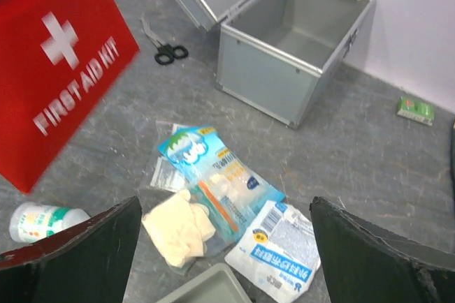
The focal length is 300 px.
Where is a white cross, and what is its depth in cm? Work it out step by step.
Pixel: (58, 45)
Edges: (45, 40), (77, 40)
Span in the image = 77 - 45 = 32 px
True span ≈ 2.1 cm
Depth = focal length × true span / span in the image = 300 × 2.1 / 32 = 19.7 cm
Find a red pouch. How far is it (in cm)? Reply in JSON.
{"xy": [33, 56], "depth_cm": 20.0}
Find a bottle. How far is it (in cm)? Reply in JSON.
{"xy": [39, 220], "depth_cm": 32.5}
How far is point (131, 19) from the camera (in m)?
0.597
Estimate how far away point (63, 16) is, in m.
0.208
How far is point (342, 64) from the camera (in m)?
0.587
